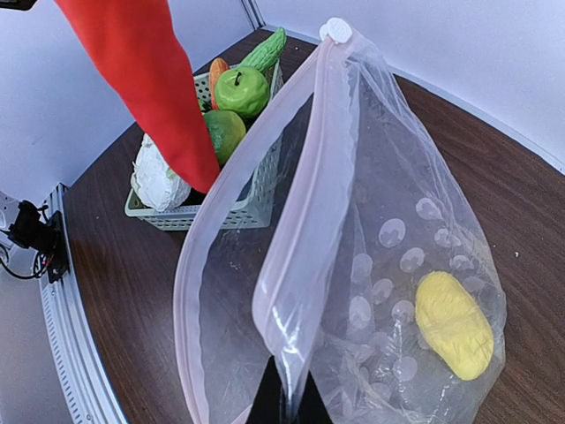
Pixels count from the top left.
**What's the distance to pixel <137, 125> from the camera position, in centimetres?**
Approximately 65.6cm.

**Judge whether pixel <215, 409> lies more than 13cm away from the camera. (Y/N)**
Y.

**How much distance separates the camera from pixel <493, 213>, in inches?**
Approximately 12.5in.

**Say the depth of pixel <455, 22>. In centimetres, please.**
Approximately 32.7cm.

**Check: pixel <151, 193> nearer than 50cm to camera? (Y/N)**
Y.

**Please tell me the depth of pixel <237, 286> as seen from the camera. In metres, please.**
Approximately 0.387m.

